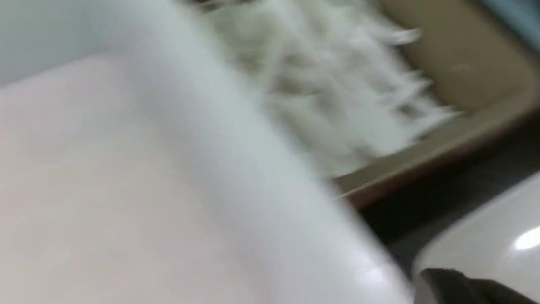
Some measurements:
| 3D dist point (355,186) to point (427,9) | 8 inches |
| 3D dist point (19,294) to point (478,200) | 14 inches |
| 3D dist point (538,68) to point (63,77) | 15 inches |
| farther object (point (355,186) | point (478,200)) | point (478,200) |
| farther from camera (point (427,9) vs point (19,294)) | point (427,9) |
